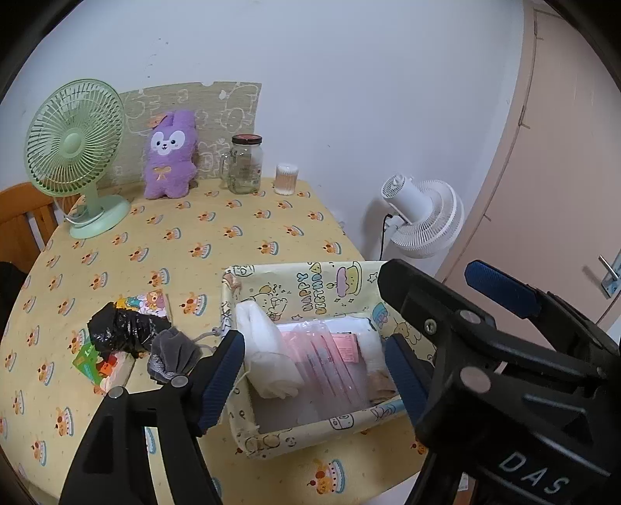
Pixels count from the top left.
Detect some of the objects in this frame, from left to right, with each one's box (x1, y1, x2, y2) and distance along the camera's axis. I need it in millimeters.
- black plastic bag: [88, 302, 171, 357], 173 mm
- purple plush toy: [144, 110, 198, 199], 438 mm
- glass mason jar: [219, 134, 263, 194], 504 mm
- patterned storage box: [221, 261, 434, 459], 243 mm
- cotton swab container: [274, 163, 299, 195], 557 mm
- pink plastic package: [283, 321, 368, 419], 254 mm
- white fan: [382, 174, 464, 259], 665 mm

